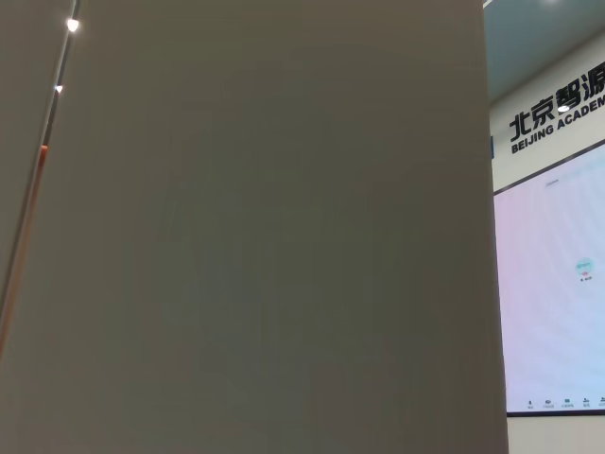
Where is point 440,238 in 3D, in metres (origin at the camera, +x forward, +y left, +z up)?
(0.504, -0.116, -0.009)

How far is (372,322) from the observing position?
0.45 m

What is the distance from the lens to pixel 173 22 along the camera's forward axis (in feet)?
1.50

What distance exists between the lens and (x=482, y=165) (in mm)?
549

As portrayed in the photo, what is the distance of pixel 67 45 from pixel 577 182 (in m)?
5.61

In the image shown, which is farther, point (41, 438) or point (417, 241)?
point (417, 241)

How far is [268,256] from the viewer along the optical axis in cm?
43.3

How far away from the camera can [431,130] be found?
1.755 ft

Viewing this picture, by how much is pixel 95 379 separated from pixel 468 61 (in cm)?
45.1

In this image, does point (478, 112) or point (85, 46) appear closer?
point (85, 46)

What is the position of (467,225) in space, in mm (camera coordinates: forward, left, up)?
(520, -144, 3)

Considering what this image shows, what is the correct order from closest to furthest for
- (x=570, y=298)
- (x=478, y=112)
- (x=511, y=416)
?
(x=478, y=112), (x=570, y=298), (x=511, y=416)

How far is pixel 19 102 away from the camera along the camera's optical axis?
1.286 feet

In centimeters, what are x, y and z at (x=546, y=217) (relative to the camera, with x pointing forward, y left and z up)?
(561.1, -231.3, 11.1)

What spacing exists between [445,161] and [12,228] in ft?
1.18

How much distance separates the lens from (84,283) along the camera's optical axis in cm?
37.5

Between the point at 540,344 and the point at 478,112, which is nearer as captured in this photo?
the point at 478,112

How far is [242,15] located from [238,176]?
146mm

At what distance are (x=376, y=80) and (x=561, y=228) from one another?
17.925ft

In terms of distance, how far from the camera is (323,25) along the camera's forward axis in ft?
1.70

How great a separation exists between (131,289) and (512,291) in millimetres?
5967

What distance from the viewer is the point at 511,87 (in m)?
6.26

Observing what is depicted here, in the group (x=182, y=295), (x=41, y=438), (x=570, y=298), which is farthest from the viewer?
(x=570, y=298)
